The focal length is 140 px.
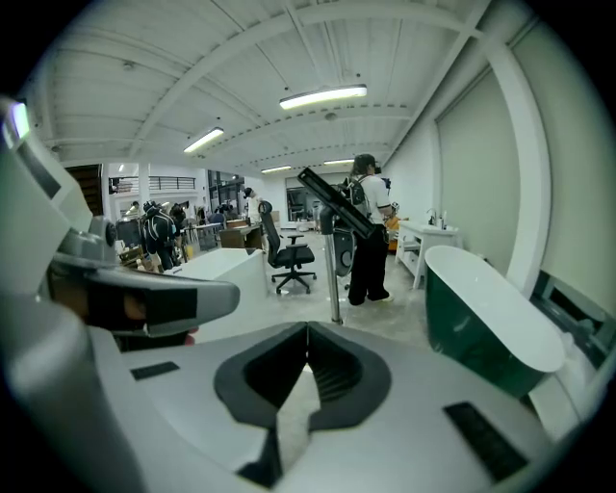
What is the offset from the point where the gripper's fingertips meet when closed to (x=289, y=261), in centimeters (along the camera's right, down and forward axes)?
(-22.3, 9.7, 155.4)

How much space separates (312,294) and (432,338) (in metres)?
1.303

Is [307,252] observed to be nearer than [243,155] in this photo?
Yes

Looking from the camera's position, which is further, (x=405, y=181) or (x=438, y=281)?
(x=405, y=181)

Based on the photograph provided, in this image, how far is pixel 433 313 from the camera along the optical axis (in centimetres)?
81.9

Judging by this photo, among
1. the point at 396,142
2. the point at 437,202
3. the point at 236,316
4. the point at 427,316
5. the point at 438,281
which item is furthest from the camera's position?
the point at 396,142

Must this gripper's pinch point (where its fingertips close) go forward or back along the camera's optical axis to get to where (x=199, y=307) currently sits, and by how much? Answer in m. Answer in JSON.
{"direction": "back", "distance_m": 0.034}

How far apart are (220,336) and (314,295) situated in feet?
3.551

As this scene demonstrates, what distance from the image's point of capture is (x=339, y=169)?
4.762 metres

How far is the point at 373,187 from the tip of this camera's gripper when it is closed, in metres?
1.257

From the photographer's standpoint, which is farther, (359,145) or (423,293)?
(359,145)

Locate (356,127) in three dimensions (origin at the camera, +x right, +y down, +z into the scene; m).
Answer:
(1.100, -2.809, 2.712)

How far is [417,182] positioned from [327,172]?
3.243 m

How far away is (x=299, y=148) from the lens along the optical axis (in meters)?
3.958

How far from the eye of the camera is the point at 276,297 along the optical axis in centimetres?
168.9

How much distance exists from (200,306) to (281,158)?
218.54 inches

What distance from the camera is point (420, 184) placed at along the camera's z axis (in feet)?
7.430

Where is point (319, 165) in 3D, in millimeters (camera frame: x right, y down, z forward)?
(349, -2950, 4720)

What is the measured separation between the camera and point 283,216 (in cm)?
520.8

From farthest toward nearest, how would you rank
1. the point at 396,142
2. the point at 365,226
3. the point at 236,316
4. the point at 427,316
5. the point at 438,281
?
the point at 396,142, the point at 236,316, the point at 427,316, the point at 438,281, the point at 365,226

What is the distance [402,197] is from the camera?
3248 millimetres

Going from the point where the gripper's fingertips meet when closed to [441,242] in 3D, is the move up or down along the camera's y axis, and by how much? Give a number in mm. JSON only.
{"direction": "up", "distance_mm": 129}

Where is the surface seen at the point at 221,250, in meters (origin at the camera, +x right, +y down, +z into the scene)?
(-1.162, 0.032, 1.765)

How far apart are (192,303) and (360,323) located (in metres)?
1.426

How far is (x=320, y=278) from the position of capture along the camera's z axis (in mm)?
2099

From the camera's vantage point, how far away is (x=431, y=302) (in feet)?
2.799

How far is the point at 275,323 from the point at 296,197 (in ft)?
15.277
